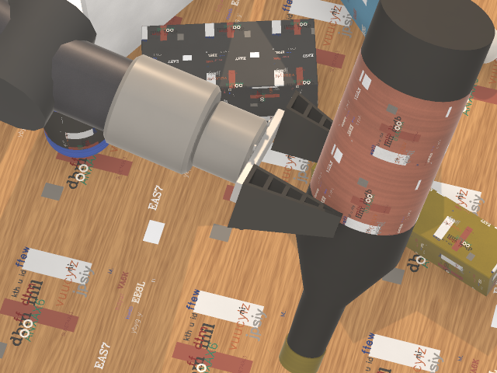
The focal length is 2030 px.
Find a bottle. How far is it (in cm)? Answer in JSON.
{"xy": [384, 155], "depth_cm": 129.7}
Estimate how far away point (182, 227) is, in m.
1.747
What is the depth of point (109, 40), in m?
1.778
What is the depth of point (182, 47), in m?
1.743
